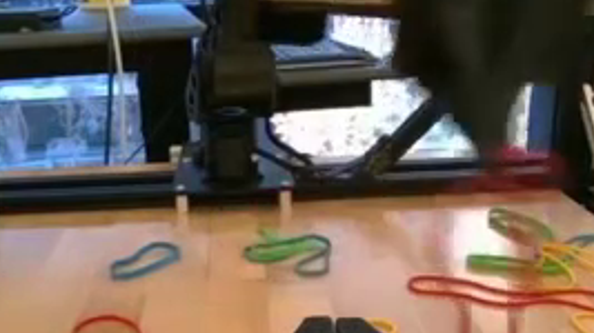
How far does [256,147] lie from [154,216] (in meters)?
0.135

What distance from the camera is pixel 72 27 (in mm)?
1127

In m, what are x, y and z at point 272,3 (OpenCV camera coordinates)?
(-0.010, -0.063, 0.287)

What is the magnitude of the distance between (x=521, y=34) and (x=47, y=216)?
591 millimetres

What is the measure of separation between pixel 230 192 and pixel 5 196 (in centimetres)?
24.2

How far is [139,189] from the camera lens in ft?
2.505

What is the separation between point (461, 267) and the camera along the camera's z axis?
594 mm

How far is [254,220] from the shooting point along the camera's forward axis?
0.709 m

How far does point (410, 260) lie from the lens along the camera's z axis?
0.611m

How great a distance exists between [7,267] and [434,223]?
0.393 m

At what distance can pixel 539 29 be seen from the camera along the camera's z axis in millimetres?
259

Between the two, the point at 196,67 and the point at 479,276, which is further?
the point at 196,67

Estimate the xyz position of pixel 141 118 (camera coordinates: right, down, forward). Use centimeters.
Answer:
(-25.5, -7.6, 117.4)

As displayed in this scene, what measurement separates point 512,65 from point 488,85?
0.012 m

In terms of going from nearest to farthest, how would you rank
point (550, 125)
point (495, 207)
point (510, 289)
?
point (510, 289), point (495, 207), point (550, 125)

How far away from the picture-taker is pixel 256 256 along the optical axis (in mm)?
625

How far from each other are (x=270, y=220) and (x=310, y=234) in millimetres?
54

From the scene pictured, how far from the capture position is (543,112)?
795 millimetres

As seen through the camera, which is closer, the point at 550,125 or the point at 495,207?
the point at 495,207

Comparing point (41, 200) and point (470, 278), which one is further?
point (41, 200)

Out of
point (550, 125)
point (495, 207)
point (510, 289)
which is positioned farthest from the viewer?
point (550, 125)

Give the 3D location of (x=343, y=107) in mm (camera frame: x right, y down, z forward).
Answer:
(54, -68, 865)

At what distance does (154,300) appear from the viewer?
0.541 m
